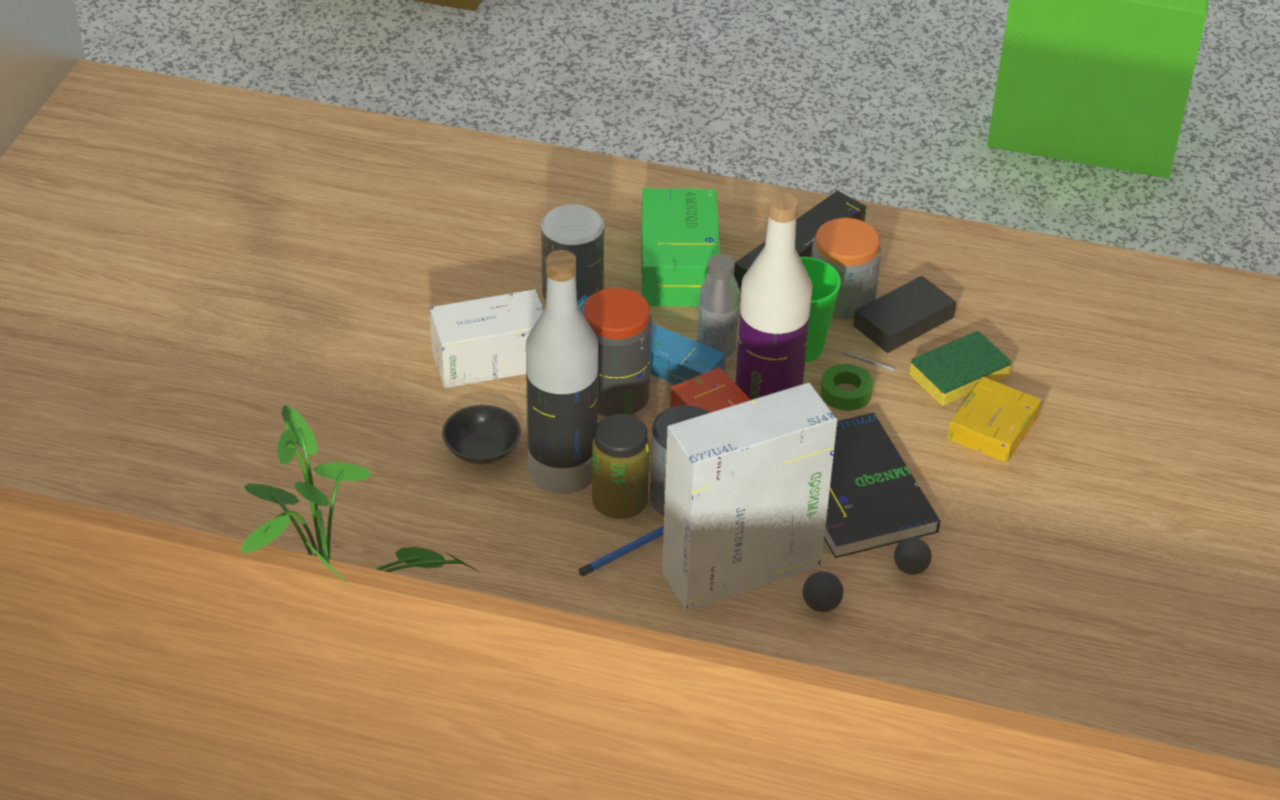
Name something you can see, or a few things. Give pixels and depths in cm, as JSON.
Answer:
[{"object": "jar", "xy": [620, 466], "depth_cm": 234.9}, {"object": "bottle", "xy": [719, 307], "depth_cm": 252.7}]

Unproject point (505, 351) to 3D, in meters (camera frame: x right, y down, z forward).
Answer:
(-0.153, -0.055, 2.545)

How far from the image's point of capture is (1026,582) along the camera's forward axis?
2.356 m

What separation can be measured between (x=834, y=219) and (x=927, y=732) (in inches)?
36.04

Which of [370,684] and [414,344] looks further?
[414,344]

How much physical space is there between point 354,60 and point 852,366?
191.9 cm

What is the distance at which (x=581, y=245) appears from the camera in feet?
8.488

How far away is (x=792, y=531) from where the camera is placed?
230.7cm

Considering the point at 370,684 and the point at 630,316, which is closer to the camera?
the point at 370,684

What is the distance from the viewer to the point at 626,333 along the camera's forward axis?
96.07 inches

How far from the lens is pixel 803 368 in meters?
2.479

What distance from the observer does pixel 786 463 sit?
223.0 cm

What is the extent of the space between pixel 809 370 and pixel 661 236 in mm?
247

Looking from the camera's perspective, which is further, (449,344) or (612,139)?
(612,139)

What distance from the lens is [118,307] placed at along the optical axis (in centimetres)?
264.9

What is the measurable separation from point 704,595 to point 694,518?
0.123 meters

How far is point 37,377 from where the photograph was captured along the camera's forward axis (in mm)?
2558

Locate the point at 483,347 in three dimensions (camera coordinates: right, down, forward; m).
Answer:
(-0.178, -0.060, 2.531)
